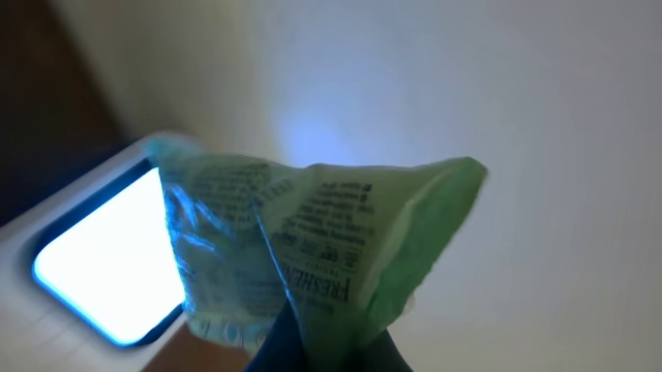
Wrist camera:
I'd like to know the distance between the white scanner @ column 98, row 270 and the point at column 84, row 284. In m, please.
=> 0.007 metres
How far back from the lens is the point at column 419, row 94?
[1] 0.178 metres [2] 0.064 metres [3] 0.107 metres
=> 1
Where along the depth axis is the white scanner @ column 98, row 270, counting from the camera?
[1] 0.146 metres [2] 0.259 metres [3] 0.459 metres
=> 1
